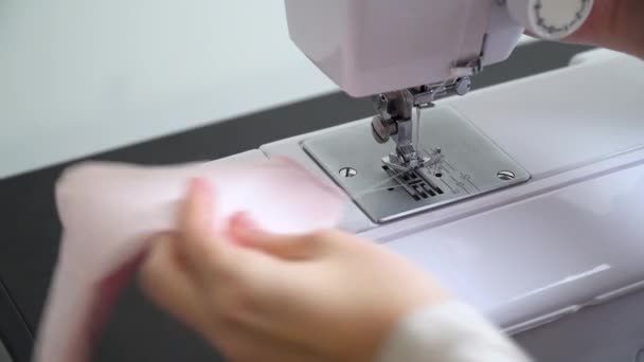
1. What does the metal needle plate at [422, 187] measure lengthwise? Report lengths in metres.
0.08 metres or so.
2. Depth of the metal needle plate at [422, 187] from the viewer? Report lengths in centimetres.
Close to 47 centimetres.
